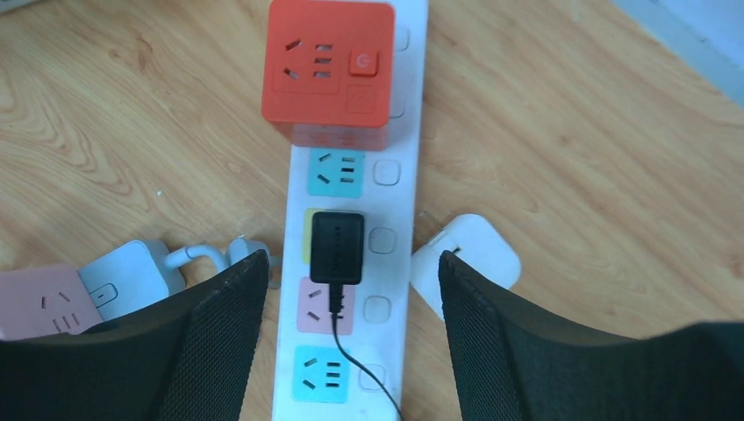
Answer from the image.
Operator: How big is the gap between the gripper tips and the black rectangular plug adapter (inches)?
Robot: about 1.4 in
